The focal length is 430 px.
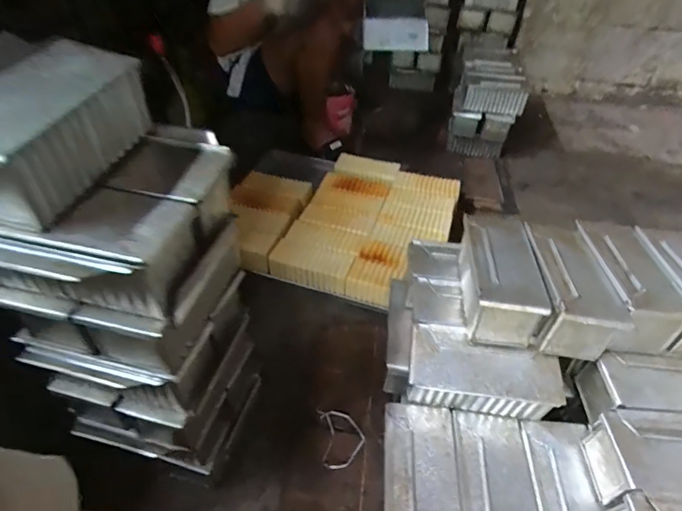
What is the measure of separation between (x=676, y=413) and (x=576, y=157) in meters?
1.310

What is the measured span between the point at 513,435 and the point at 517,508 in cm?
10.4

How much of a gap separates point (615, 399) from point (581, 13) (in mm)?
1910

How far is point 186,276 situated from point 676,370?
2.170 feet

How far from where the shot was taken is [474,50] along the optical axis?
6.450ft

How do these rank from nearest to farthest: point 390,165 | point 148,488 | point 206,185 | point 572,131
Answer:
point 206,185 → point 148,488 → point 390,165 → point 572,131

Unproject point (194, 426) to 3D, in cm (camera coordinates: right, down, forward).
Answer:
(-20.7, 24.2, 61.1)

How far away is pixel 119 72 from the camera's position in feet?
1.425

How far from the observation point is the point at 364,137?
160.5cm

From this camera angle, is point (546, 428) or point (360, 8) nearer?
point (546, 428)

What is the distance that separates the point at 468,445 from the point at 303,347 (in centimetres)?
40.6

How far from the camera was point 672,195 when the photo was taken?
60.74 inches

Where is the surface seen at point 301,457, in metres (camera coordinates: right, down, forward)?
(-0.068, 0.355, 0.758)

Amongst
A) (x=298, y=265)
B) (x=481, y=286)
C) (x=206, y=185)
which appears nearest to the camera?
(x=206, y=185)

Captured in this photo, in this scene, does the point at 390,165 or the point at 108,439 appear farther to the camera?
the point at 390,165

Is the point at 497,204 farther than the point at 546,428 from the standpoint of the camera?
Yes

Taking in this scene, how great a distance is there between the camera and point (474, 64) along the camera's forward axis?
5.059 feet

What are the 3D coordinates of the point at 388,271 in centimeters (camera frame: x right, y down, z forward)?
(11.3, 3.7, 101.4)

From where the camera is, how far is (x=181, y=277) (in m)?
0.427

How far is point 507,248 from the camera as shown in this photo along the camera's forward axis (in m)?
0.642

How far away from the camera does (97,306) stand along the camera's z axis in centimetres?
43.4

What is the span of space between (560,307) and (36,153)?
581 millimetres

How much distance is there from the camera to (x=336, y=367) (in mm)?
888
